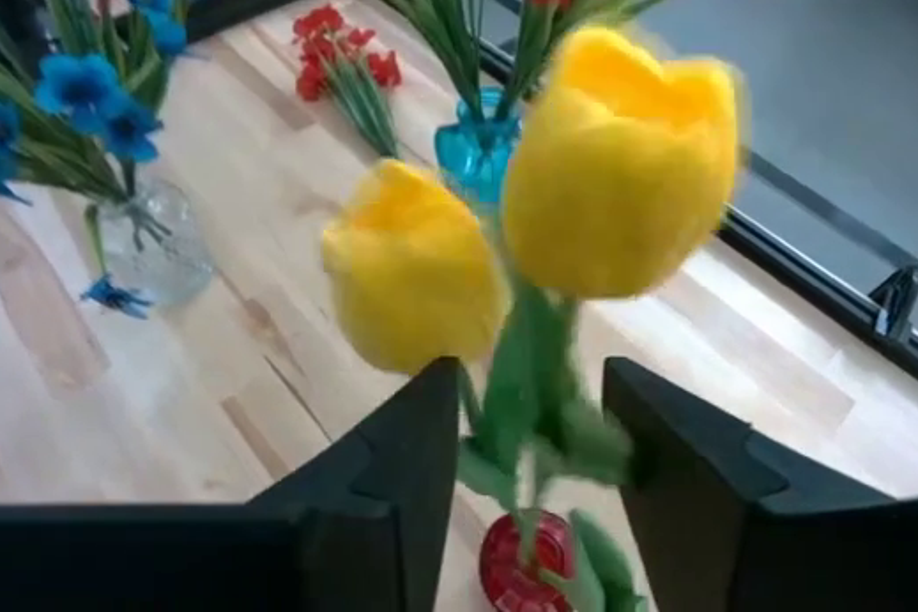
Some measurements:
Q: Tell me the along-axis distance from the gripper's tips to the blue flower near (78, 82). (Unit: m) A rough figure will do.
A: The blue flower near (78, 82) is 0.18 metres ahead.
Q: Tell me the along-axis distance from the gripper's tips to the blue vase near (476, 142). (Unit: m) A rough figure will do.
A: The blue vase near (476, 142) is 0.34 metres ahead.
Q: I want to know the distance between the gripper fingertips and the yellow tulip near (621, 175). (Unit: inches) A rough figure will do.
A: It's 2 inches.
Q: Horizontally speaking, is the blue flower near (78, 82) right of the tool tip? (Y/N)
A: N
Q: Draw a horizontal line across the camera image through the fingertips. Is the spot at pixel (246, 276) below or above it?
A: The spot at pixel (246, 276) appears above the fingertips in the camera image.
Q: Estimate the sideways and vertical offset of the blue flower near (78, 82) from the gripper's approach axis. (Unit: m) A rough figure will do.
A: It's 0.20 metres left and 0.05 metres up in the gripper's frame.
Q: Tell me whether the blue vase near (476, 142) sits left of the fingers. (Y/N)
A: Y
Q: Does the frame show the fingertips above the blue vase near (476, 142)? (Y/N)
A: N.
